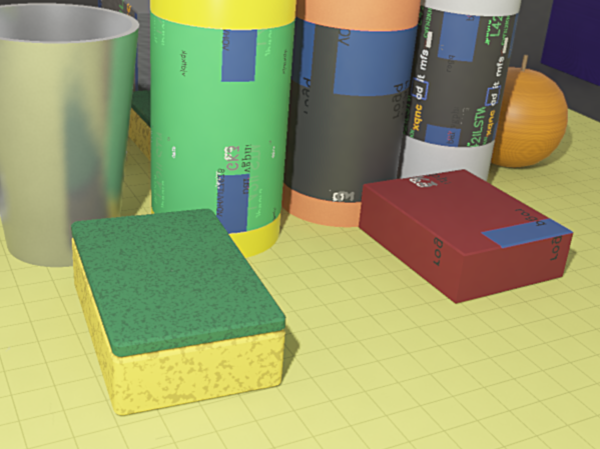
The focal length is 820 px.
Is the distance from the camera to the box at (464, 234) smaller than the distance from the camera to the sponge at (174, 310)?
[a] Yes
[b] No
[b] No
Tell me the distance from the viewpoint to the cup at (57, 121).
[a] 35.1 cm
[b] 56.0 cm
[a] 35.1 cm
Check whether the distance from the camera to the surface at (117, 117) is below 90 cm.
[a] Yes
[b] No
[a] Yes
distance from camera to the surface at (287, 203)?
[a] 92.3 cm
[b] 184.3 cm
[c] 46.3 cm
[d] 367.9 cm
[c] 46.3 cm
Estimate the real-world distance between the box at (464, 234) and the sponge at (174, 310).
[a] 24.6 cm
[b] 15.6 cm
[c] 38.7 cm
[b] 15.6 cm
Could you estimate how far the surface at (140, 298) is from the camera?
[a] 49.4 cm
[b] 31.0 cm
[b] 31.0 cm
Is the surface at (479, 399) less than 50 cm away from where the picture was taken?
[a] No
[b] Yes
[b] Yes
Check which of the surface at (268, 5) and the surface at (333, 448) is farther from the camera.
[a] the surface at (268, 5)
[b] the surface at (333, 448)
[a] the surface at (268, 5)
